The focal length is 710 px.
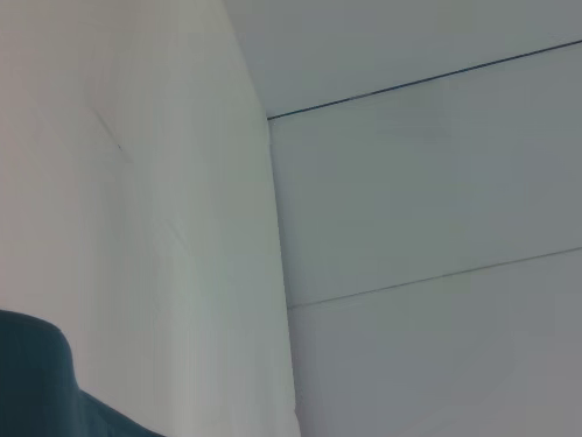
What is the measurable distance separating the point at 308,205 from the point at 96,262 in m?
0.783

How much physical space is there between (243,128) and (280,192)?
204mm

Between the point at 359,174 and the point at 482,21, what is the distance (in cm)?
31.6

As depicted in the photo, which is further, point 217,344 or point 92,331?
point 217,344

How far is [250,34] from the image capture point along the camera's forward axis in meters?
1.153

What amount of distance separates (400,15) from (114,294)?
0.848m

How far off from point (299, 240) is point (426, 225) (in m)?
0.206

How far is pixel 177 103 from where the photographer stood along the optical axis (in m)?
0.704

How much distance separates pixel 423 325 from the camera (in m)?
1.037

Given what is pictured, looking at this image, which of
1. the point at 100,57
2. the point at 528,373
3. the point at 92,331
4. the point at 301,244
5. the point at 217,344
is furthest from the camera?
the point at 301,244

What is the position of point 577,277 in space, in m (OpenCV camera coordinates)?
(0.410, 0.086, 1.019)

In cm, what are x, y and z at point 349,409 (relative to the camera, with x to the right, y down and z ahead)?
(8.2, 27.1, 99.7)

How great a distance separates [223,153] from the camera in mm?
867

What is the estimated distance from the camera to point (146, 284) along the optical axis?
1.651 ft

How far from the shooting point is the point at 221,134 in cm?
87.5

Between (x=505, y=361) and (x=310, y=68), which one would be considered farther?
(x=310, y=68)

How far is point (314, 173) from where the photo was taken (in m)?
1.226

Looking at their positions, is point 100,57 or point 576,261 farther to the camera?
point 576,261

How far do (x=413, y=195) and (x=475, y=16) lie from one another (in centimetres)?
30.5

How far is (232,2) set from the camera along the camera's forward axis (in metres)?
1.104

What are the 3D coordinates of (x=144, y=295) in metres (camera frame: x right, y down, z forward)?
(-0.102, 0.054, 0.493)

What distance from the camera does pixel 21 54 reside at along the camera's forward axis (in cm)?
39.6

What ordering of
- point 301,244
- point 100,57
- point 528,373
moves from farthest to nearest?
point 301,244 > point 528,373 > point 100,57
